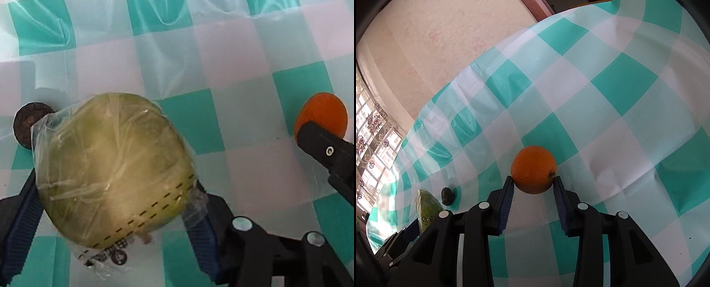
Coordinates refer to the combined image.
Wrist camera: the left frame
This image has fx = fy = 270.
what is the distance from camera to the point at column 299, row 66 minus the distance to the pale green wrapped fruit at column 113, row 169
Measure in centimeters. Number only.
12.5
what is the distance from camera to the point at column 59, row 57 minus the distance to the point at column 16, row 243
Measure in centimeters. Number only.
14.3
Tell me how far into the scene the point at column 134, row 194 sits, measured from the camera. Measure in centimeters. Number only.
8.7
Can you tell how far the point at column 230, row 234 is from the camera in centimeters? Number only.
8.2
